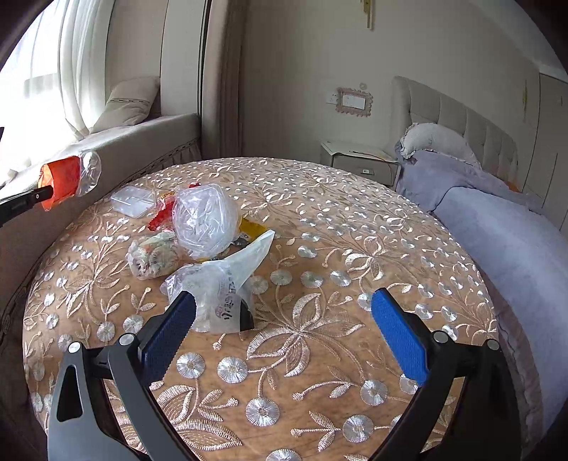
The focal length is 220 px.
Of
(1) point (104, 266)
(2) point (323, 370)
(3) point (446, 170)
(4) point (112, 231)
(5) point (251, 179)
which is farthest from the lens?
(3) point (446, 170)

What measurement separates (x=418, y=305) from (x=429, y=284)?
0.048m

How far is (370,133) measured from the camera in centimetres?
141.7

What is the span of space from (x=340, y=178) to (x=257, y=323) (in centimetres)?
42.5

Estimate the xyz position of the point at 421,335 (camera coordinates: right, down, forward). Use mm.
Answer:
(54, 40, 65)

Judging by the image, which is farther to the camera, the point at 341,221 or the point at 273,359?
the point at 341,221

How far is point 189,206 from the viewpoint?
0.734 ft

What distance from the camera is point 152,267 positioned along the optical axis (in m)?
0.190

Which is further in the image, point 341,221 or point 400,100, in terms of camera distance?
point 400,100

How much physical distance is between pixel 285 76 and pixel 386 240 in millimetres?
1397

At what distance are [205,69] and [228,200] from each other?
99.5 centimetres

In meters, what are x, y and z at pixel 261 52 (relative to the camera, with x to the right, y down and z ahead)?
(-0.150, -1.209, 1.082)

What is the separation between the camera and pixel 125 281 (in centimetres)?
20.4

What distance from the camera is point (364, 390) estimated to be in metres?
0.134

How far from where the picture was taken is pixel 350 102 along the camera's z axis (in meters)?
1.300

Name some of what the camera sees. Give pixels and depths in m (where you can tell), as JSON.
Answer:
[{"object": "round embroidered table", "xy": [319, 355], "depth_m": 0.163}, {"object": "white plastic bag", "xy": [223, 287], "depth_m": 0.162}, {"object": "nightstand", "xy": [358, 160], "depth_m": 1.195}, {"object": "purple blanket", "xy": [496, 231]}, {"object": "crumpled clear bag", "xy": [206, 220]}, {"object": "red wrapper", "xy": [161, 216], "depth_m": 0.242}]

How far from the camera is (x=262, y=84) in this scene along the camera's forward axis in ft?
4.019

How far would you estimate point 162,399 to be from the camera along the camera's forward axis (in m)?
0.112
